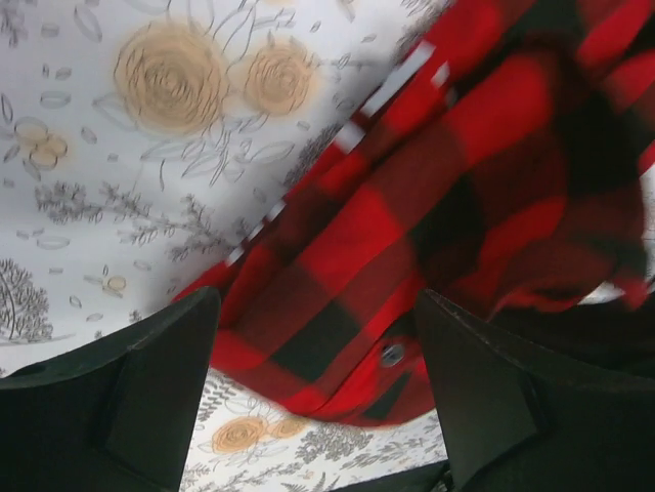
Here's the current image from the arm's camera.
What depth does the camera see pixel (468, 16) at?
0.160 m
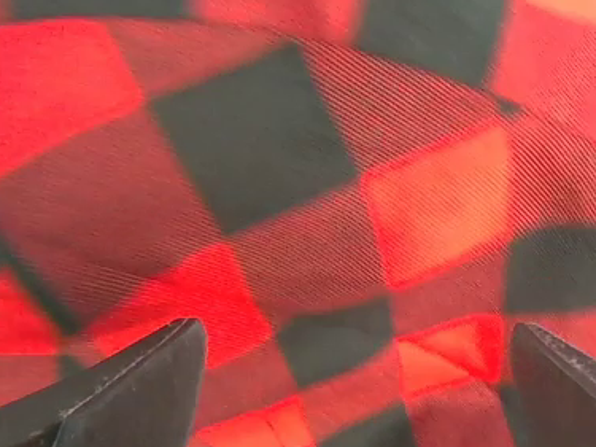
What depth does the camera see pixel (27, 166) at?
0.145 m
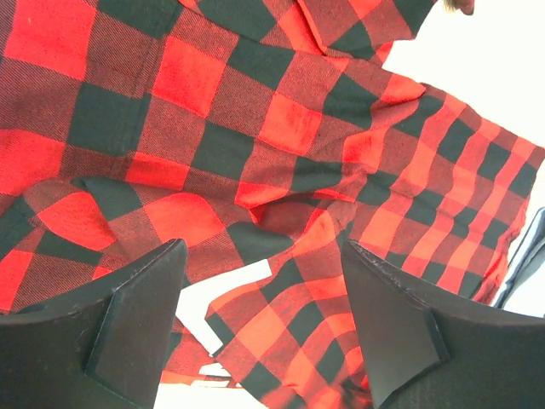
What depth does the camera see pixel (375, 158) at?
0.291 m
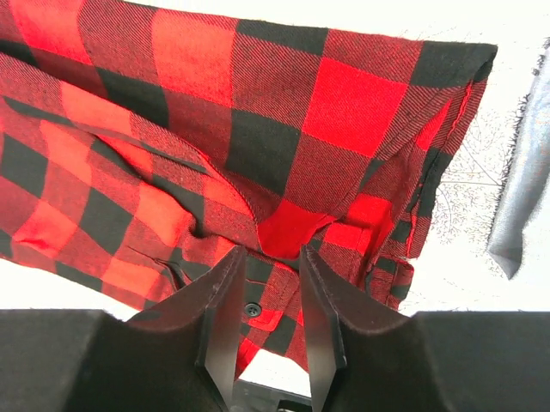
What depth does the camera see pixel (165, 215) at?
0.225 m
